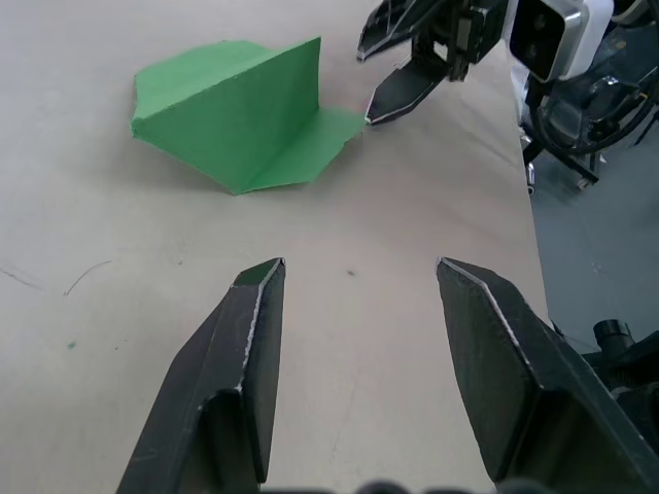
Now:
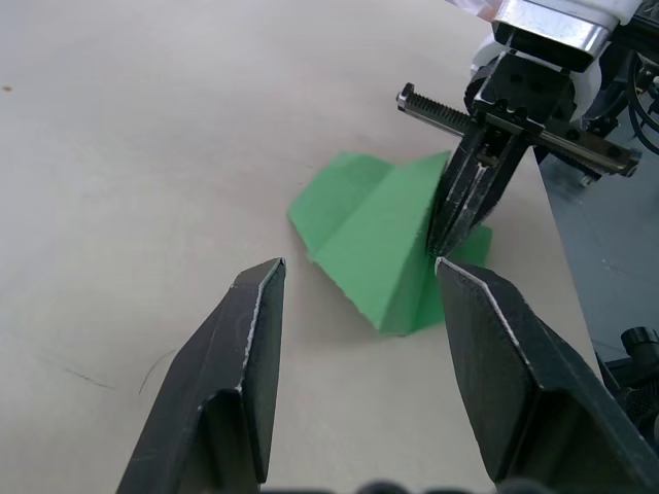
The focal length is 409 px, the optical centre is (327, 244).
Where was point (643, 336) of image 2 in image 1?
[614, 328]
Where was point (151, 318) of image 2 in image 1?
[89, 228]
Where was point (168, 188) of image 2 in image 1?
hidden
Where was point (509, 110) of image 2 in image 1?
moved
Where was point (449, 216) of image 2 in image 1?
moved
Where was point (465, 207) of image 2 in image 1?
moved
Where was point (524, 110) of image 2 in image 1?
moved
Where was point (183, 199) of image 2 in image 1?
hidden
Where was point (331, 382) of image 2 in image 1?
hidden
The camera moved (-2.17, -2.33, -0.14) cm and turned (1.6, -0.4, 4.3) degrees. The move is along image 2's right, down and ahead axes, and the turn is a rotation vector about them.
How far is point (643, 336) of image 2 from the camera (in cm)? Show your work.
Match in image 1: (614, 328)
Lens distortion: too large to triangulate
Depth ≈ 51.7 cm
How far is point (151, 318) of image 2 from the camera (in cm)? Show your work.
Match in image 1: (89, 228)
Lens distortion: small
Without the rotation = (89, 228) rotated by (-1.6, 0.4, -4.3) degrees = (93, 257)
Disparity in y = 257 − 318 = -61 px
Pixels from centre = 257 − 244 = 13 px
Depth = (focal length × move down − pixels from centre × move ahead) / disparity = (409 × (-2.33) − 13 × (-0.14)) / (-61) = (-952.97 − (-1.82)) / (-61) = -951.15 / (-61) = 15.6 cm
